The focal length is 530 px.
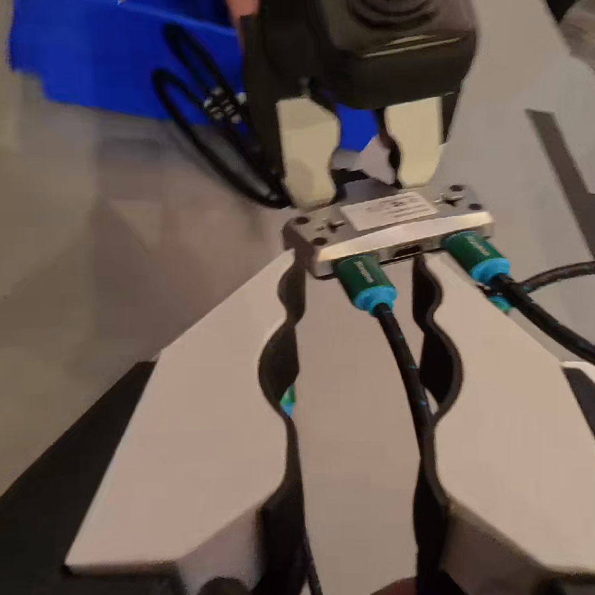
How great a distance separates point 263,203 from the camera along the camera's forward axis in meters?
0.433

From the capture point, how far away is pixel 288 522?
7.5cm

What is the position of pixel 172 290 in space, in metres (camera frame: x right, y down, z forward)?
(-0.082, -0.004, 0.381)

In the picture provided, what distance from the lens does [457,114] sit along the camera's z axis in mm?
596

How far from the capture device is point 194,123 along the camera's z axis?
0.452m

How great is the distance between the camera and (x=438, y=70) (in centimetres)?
14.3

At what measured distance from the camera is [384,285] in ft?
0.701

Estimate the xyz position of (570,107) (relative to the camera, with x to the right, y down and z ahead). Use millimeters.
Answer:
(377, -257, 689)

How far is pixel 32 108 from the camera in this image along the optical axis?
0.423m

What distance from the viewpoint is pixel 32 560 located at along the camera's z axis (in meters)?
0.066

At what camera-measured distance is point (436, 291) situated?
114 mm
